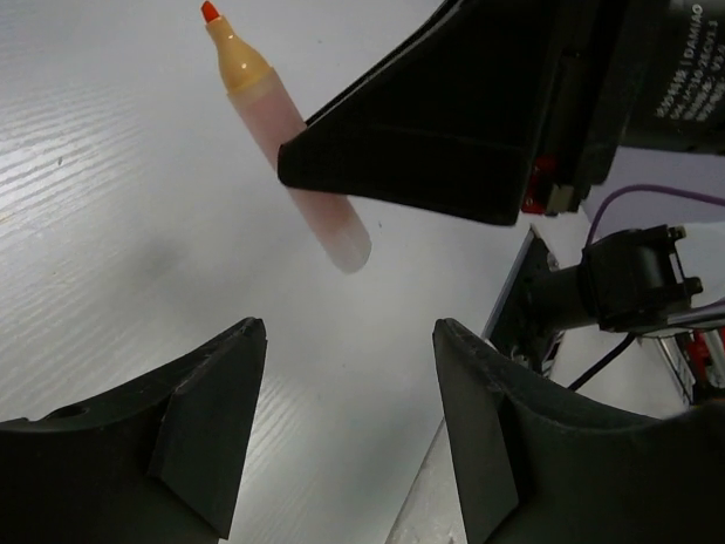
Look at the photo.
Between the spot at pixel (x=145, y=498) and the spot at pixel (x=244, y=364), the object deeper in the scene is the spot at pixel (x=244, y=364).
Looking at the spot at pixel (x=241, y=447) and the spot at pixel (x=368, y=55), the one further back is the spot at pixel (x=368, y=55).
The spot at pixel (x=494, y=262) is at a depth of 466 mm.
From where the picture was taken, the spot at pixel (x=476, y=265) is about 437 mm away.
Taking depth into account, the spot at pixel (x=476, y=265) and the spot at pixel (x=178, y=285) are 290 mm apart.
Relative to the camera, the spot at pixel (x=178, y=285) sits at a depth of 226 mm.
